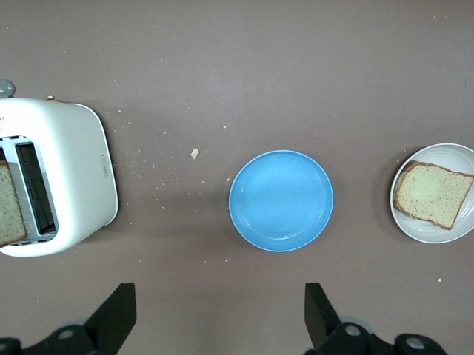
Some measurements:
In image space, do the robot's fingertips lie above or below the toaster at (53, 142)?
below

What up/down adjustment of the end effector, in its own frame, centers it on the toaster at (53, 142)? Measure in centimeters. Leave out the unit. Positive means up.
9

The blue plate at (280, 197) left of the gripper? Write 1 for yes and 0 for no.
0

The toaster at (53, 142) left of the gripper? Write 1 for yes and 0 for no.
1

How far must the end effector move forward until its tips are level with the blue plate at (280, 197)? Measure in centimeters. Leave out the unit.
40

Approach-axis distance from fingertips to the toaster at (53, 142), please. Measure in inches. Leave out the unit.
9

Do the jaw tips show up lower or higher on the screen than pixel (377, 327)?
higher

